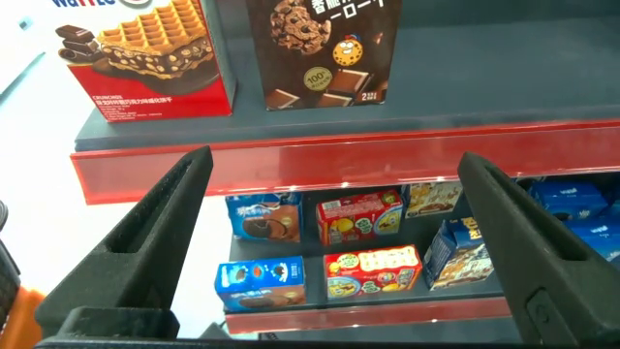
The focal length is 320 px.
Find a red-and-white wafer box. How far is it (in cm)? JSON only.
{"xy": [145, 58], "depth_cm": 20.1}
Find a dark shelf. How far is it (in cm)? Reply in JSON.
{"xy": [485, 82], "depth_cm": 25.6}
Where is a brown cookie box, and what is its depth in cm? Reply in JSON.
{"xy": [325, 48], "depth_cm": 20.3}
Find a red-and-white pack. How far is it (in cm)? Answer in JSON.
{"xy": [373, 271], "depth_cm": 49.4}
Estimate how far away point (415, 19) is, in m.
0.32
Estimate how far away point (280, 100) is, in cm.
23.3
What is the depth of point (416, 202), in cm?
58.8
